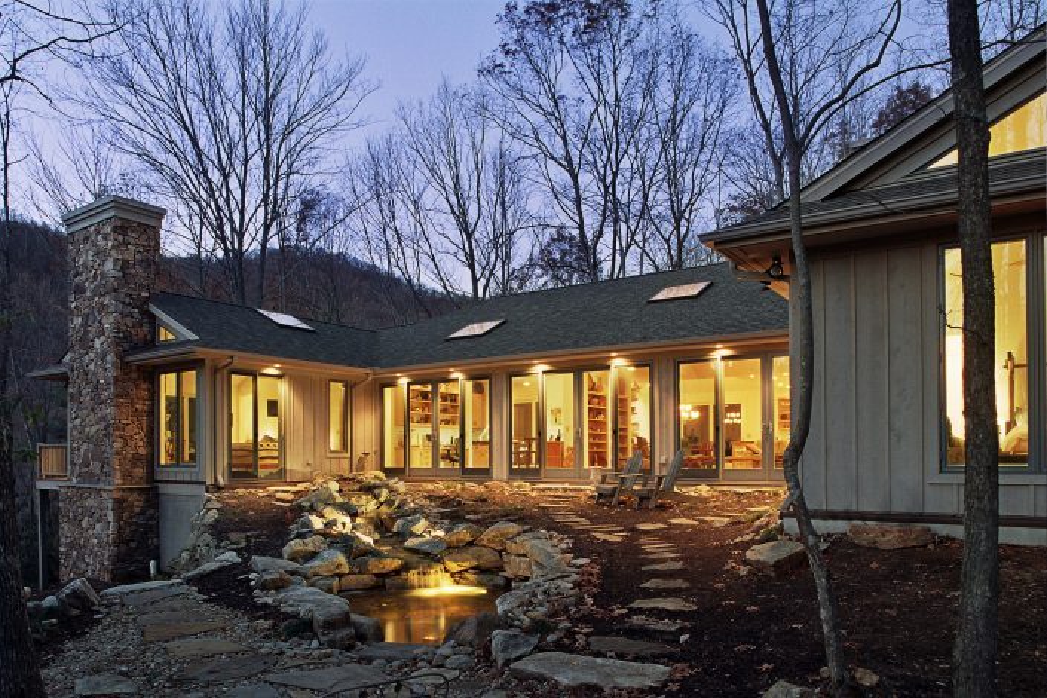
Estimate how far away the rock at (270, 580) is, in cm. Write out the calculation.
Edges: (253, 582), (291, 579)
True span ~ 38.7 cm
Span in the image = sqrt((291 - 253)**2 + (582 - 579)**2) = 38 px
Focal length ~ 770 px
Depth = focal length * true span / span in the image = 770 * 38.7 / 38 = 784.2 cm
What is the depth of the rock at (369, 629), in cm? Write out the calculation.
Edges: (352, 626), (383, 626)
True span ~ 26.0 cm
Span in the image = 383 - 352 = 31 px
Depth = focal length * true span / span in the image = 770 * 26.0 / 31 = 645.8 cm
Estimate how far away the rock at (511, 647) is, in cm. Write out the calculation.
Edges: (490, 642), (538, 642)
True span ~ 31.3 cm
Span in the image = 538 - 490 = 48 px
Depth = focal length * true span / span in the image = 770 * 31.3 / 48 = 502.1 cm
